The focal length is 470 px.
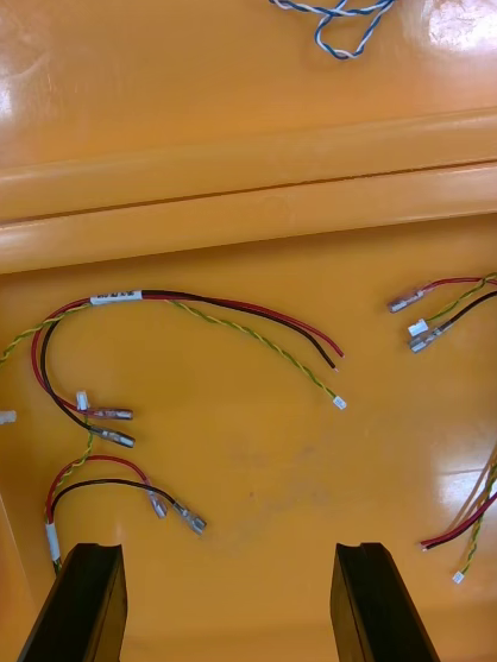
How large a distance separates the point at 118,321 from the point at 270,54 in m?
0.131

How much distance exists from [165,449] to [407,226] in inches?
6.19

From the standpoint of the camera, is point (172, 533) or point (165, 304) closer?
point (165, 304)

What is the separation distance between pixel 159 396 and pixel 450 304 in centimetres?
14.4

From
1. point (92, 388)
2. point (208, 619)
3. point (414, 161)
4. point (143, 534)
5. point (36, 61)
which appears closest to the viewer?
point (414, 161)

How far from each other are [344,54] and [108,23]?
94mm

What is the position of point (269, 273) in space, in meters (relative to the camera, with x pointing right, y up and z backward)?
(0.009, 0.026, -0.214)

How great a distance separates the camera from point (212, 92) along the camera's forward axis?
19.1 centimetres

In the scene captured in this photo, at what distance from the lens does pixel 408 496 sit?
0.253m

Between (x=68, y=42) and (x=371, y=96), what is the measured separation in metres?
0.125

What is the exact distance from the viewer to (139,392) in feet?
0.744

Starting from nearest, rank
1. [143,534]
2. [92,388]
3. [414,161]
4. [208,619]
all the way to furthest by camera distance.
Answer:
[414,161]
[92,388]
[143,534]
[208,619]

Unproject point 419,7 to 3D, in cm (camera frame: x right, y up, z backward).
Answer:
(6.8, 12.8, -18.6)

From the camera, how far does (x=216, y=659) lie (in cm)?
28.0

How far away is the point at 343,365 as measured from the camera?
22.9 centimetres

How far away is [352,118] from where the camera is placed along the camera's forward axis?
19.7 cm

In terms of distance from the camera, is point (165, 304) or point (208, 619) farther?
point (208, 619)

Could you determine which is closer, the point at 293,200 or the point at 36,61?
the point at 293,200

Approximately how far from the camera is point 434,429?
0.792 ft

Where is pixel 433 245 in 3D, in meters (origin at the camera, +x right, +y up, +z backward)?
(0.083, 0.039, -0.214)

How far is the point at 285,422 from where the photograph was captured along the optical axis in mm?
236

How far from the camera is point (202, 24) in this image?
184 millimetres

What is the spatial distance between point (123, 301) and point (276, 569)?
0.172 metres
